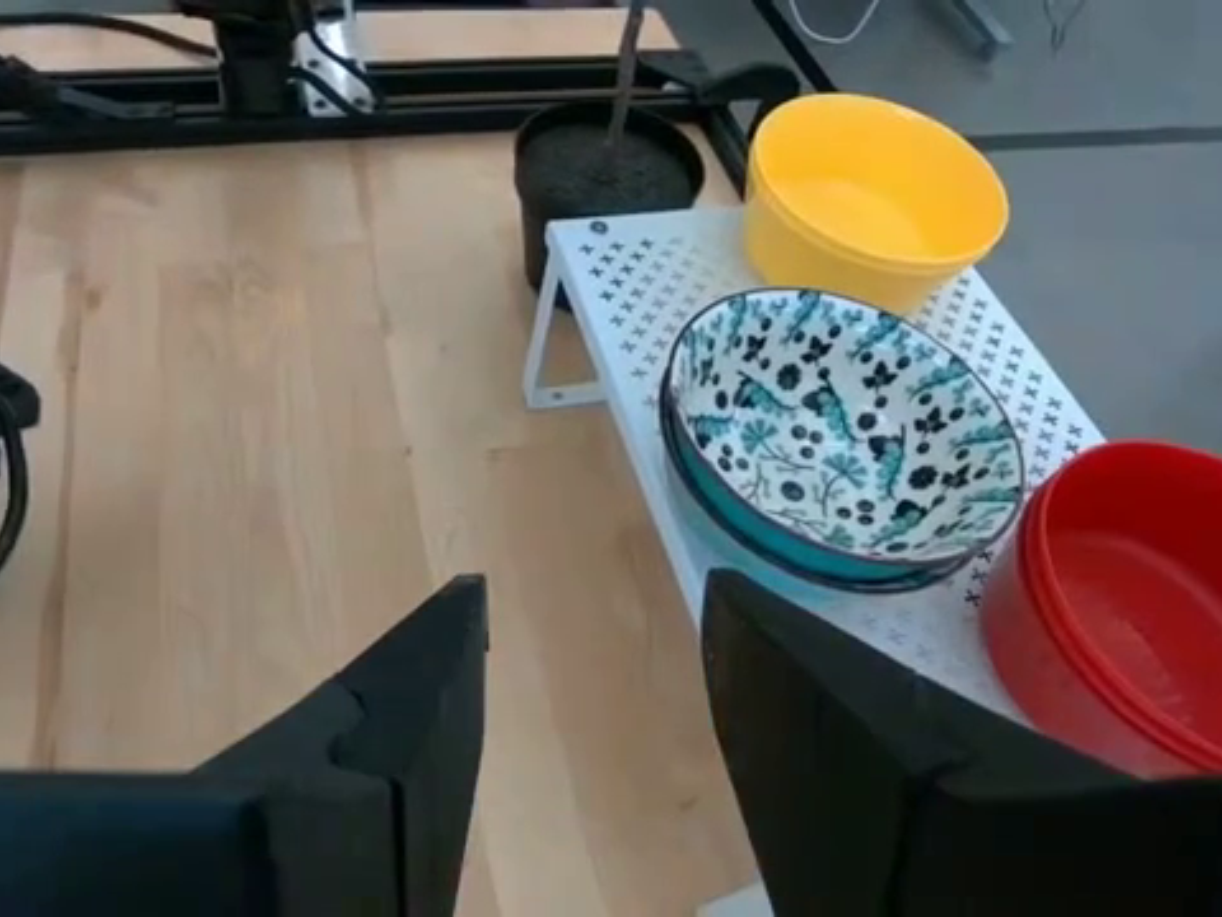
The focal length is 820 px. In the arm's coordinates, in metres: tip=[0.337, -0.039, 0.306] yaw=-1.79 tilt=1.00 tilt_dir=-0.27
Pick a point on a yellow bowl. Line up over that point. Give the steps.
Yellow bowl: pixel (874, 189)
Where the gripper would land: below the image
Gap right in the image ≈ 0.193 m
Gap up in the image ≈ 0.321 m
Image right, in the arm's axes = (cos(yaw), sin(yaw)) = (cos(-1.79), sin(-1.79)) = (-0.217, -0.976)
Image up, in the arm's axes = (-sin(yaw), cos(yaw)) = (0.976, -0.217)
Move = gap right × image right + gap up × image up = 0.193 × (-0.217, -0.976) + 0.321 × (0.976, -0.217) = (0.271, -0.258) m
Goal = tip + move = (0.337, -0.039) + (0.271, -0.258) = (0.608, -0.297) m
Distance to move = √(0.271² + (-0.258)²) = 0.374 m
Already lined up (within 0.02 m)? 0.374 ≥ 0.02, so no
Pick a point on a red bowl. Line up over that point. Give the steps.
Red bowl: pixel (1164, 599)
Where the gripper would land: below the image
Gap right in the image ≈ 0.254 m
Gap up in the image ≈ 0.094 m
Image right, in the arm's axes = (cos(yaw), sin(yaw)) = (cos(-1.79), sin(-1.79)) = (-0.217, -0.976)
Image up, in the arm's axes = (-sin(yaw), cos(yaw)) = (0.976, -0.217)
Move = gap right × image right + gap up × image up = 0.254 × (-0.217, -0.976) + 0.094 × (0.976, -0.217) = (0.037, -0.268) m
Goal = tip + move = (0.337, -0.039) + (0.037, -0.268) = (0.374, -0.307) m
Distance to move = √(0.037² + (-0.268)²) = 0.271 m
Already lined up (within 0.02 m)? 0.271 ≥ 0.02, so no
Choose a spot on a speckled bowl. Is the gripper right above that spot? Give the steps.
Speckled bowl: pixel (849, 436)
Where the gripper would land: below the image
Gap right in the image ≈ 0.136 m
Gap up in the image ≈ 0.152 m
Image right, in the arm's axes = (cos(yaw), sin(yaw)) = (cos(-1.79), sin(-1.79)) = (-0.217, -0.976)
Image up, in the arm's axes = (-sin(yaw), cos(yaw)) = (0.976, -0.217)
Move = gap right × image right + gap up × image up = 0.136 × (-0.217, -0.976) + 0.152 × (0.976, -0.217) = (0.119, -0.166) m
Goal = tip + move = (0.337, -0.039) + (0.119, -0.166) = (0.456, -0.205) m
Distance to move = √(0.119² + (-0.166)²) = 0.204 m
Lined up (within 0.02 m)? 0.204 ≥ 0.02, so no
